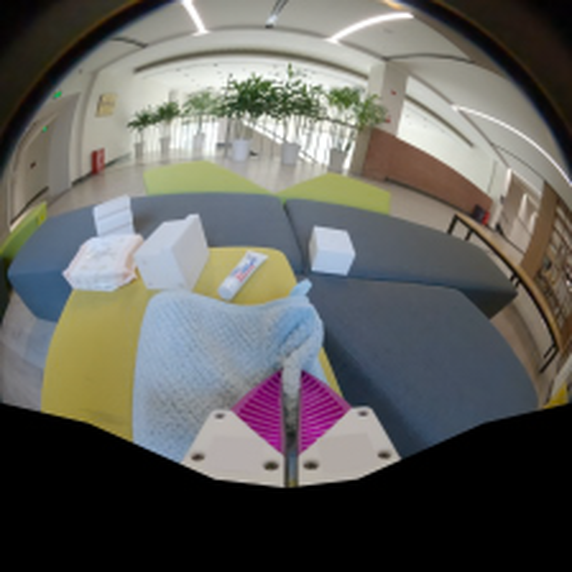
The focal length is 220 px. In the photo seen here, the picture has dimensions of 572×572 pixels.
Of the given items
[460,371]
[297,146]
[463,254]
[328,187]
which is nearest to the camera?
[460,371]

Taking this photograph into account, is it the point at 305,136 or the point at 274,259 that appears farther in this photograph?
the point at 305,136

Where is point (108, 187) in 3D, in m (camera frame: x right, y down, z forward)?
(-2.674, -1.470, 2.256)

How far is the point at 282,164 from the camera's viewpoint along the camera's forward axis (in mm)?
3669

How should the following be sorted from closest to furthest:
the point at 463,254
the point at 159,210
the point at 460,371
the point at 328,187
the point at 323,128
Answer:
the point at 460,371
the point at 159,210
the point at 463,254
the point at 328,187
the point at 323,128

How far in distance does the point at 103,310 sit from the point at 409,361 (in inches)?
19.48

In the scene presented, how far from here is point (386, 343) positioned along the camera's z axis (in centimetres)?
34.9

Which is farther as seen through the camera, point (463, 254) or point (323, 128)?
point (323, 128)

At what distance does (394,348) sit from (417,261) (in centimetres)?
36.9

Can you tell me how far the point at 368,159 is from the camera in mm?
3796

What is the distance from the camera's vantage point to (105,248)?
283 millimetres

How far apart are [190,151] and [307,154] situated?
2917 mm

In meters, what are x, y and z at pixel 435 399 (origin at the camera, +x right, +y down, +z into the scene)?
(0.242, 0.186, 0.264)

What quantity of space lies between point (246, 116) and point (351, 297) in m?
4.097

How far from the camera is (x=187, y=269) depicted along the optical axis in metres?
0.290

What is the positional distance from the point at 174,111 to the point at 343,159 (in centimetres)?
451.1

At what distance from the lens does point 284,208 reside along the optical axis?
2.500 feet

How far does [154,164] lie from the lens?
3361 millimetres

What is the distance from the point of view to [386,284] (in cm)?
48.0

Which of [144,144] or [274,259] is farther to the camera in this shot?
[144,144]

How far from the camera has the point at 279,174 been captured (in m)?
2.956

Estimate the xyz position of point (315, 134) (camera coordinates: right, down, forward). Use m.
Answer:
(0.620, -3.244, 3.957)

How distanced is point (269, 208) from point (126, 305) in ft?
1.828
